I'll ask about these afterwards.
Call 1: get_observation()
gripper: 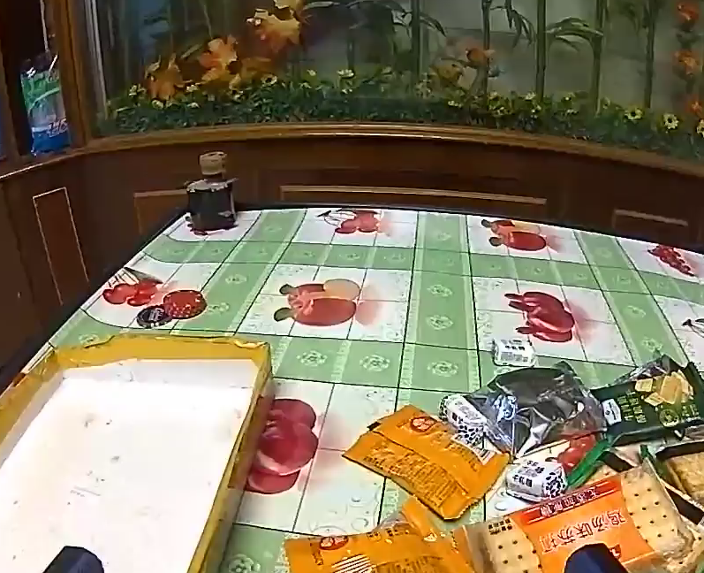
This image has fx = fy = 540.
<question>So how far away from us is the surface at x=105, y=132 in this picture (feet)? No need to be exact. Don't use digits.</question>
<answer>five feet</answer>
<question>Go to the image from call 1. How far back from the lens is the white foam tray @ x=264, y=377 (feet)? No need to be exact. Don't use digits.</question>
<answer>one foot</answer>
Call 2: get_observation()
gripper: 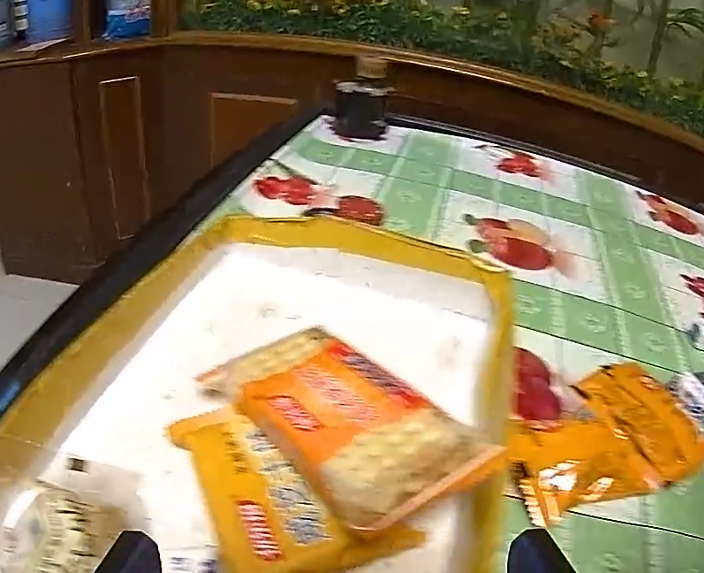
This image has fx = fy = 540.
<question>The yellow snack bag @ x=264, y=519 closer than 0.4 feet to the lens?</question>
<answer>no</answer>
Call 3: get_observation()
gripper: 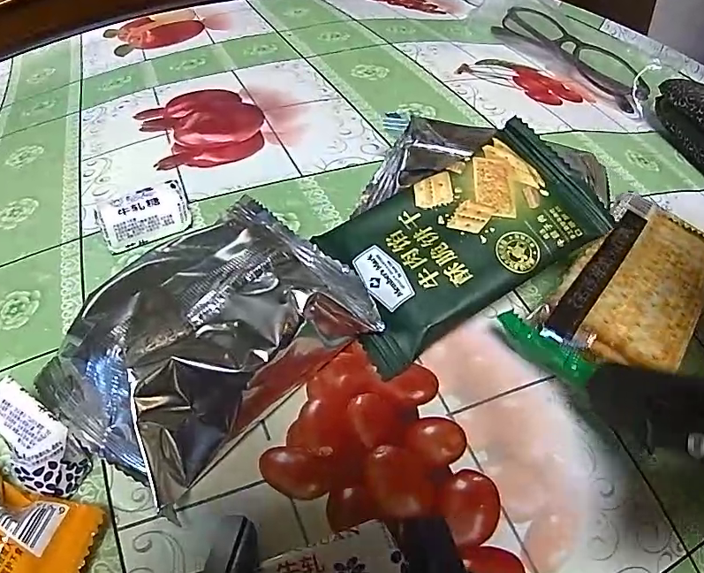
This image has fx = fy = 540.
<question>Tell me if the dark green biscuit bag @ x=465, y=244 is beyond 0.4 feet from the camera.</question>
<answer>yes</answer>
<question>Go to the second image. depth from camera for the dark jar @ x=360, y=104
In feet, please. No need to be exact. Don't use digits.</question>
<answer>two feet</answer>
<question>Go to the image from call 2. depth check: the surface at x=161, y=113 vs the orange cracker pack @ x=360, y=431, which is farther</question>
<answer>the surface at x=161, y=113</answer>
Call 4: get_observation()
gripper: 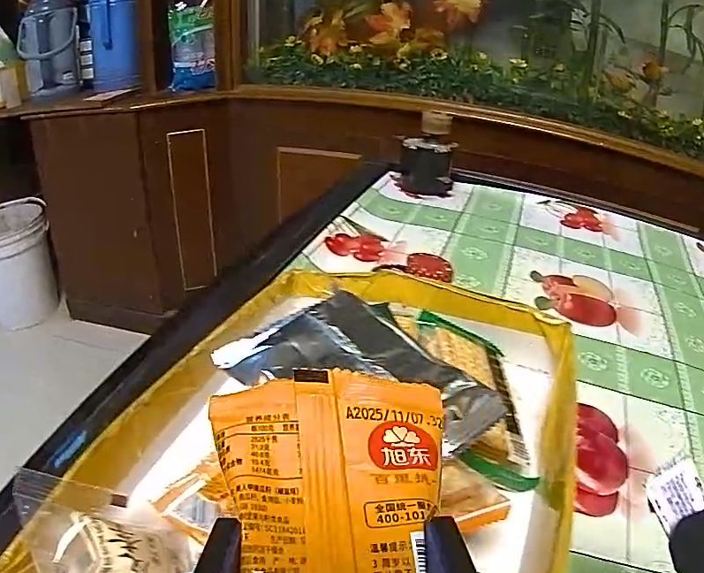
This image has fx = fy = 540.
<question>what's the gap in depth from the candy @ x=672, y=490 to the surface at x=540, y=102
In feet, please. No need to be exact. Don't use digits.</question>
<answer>four feet</answer>
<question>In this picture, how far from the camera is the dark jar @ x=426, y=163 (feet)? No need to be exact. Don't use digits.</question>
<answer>two feet</answer>
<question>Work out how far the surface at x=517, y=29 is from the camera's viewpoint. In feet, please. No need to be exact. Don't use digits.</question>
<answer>four feet</answer>
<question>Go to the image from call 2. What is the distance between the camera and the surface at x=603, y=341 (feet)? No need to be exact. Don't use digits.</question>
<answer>one foot</answer>
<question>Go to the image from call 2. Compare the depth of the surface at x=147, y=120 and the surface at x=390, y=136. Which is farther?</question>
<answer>the surface at x=147, y=120</answer>
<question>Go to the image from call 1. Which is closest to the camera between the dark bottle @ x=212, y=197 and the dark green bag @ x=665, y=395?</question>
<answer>the dark green bag</answer>
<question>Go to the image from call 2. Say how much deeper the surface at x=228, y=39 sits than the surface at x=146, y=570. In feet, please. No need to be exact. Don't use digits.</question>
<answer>four feet</answer>
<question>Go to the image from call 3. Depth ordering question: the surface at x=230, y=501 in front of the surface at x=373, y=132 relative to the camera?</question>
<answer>yes</answer>
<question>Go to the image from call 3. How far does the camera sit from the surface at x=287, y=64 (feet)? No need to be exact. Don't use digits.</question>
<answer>one foot</answer>
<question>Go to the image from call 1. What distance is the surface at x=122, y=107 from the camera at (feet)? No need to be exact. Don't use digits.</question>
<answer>four feet</answer>
